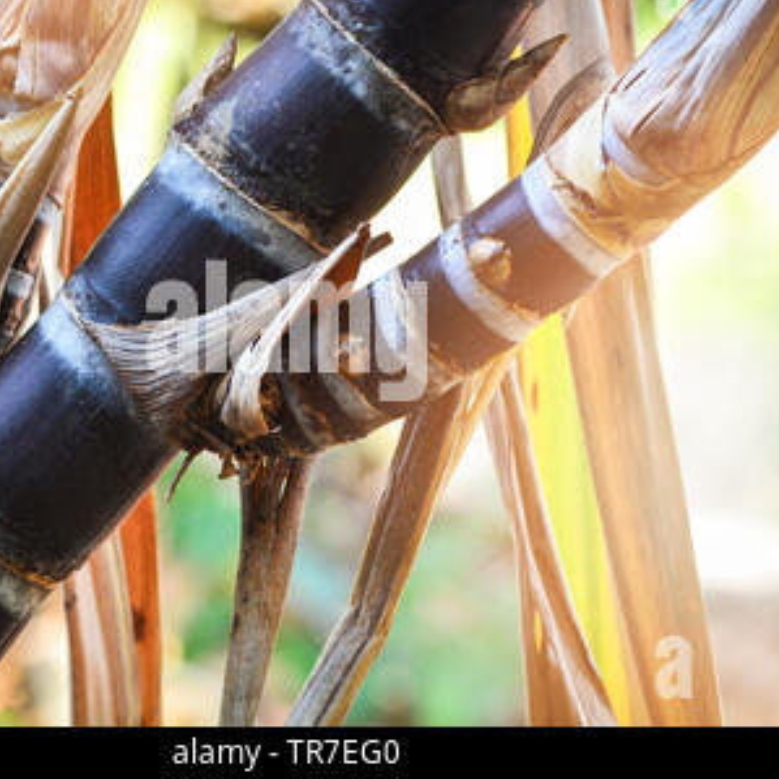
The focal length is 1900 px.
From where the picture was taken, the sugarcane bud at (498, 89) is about 13.9 inches away.
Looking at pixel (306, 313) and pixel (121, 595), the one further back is pixel (121, 595).
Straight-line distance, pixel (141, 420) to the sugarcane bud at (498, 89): 3.6 inches.
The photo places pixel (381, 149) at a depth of 14.1 inches.
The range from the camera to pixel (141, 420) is 14.4 inches.
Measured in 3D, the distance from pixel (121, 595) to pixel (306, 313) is 5.6 inches.
